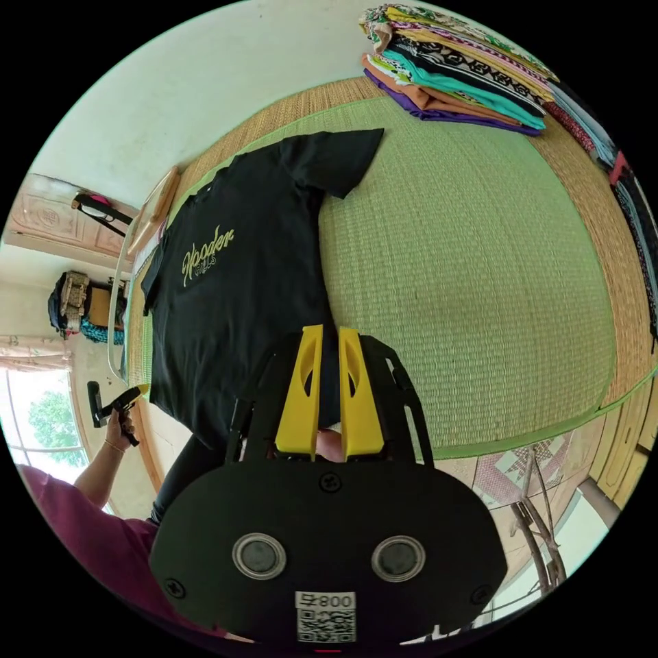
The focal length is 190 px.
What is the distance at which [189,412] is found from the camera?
321 millimetres

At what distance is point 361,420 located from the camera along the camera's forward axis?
67 millimetres

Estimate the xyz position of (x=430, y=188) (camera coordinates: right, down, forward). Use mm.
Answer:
(140, -203, 202)

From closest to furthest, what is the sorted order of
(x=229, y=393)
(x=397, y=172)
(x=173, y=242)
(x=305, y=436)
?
(x=305, y=436)
(x=397, y=172)
(x=229, y=393)
(x=173, y=242)

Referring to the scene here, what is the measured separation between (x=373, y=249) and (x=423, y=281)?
2.96 inches

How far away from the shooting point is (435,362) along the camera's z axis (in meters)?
0.192

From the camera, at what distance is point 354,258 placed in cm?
23.5

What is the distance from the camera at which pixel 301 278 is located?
255mm

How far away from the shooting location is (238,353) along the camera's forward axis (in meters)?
0.287

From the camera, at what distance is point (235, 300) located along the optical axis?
11.90 inches

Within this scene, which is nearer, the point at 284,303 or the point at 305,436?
the point at 305,436

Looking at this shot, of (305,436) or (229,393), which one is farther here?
(229,393)

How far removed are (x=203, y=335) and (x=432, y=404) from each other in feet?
1.303

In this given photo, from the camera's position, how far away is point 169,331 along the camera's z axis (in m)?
0.396

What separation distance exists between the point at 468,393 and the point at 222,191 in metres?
0.632

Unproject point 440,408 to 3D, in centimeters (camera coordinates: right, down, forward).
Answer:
(12.3, 8.4, 18.4)

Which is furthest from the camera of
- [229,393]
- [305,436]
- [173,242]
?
[173,242]

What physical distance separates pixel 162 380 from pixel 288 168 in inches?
23.60

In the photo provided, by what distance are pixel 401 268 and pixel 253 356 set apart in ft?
0.783

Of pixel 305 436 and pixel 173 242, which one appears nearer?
pixel 305 436

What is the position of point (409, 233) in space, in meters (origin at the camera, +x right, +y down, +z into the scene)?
(0.100, -0.127, 0.212)

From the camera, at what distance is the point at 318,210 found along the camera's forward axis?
26.0 centimetres
